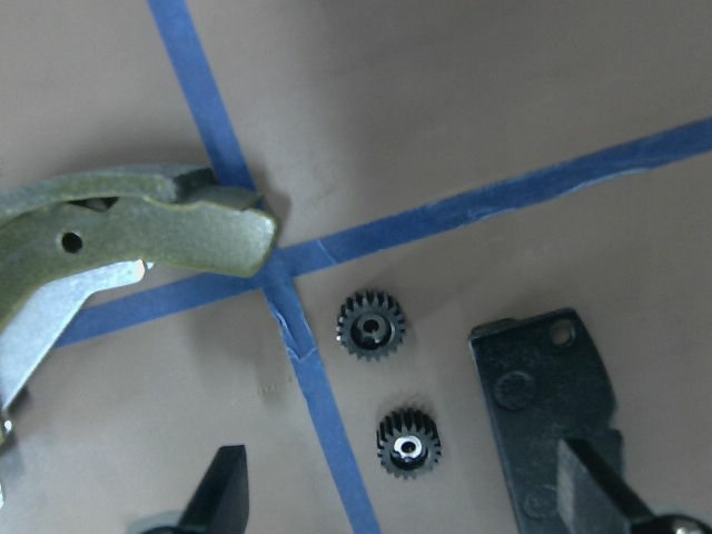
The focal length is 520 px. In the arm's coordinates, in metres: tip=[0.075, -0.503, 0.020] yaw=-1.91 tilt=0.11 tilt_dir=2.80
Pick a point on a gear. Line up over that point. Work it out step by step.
Gear: at (406, 442)
Where the gripper would land: (395, 428)
Gap right in the image ≈ 0.004 m
Gap up in the image ≈ -0.005 m
Image right, in the arm's axes = (cos(yaw), sin(yaw)) = (cos(-1.91), sin(-1.91)) = (-0.333, -0.943)
Image up, in the arm's axes = (-sin(yaw), cos(yaw)) = (0.943, -0.333)
Move = gap right × image right + gap up × image up = 0.004 × (-0.333, -0.943) + (-0.005) × (0.943, -0.333) = (-0.006, -0.002) m
New position = tip + move = (0.075, -0.503) + (-0.006, -0.002) = (0.069, -0.505) m
Length of the move = √((-0.006)² + (-0.002)²) = 0.006 m
Already lined up (within 0.02 m)? 0.006 < 0.02, so yes
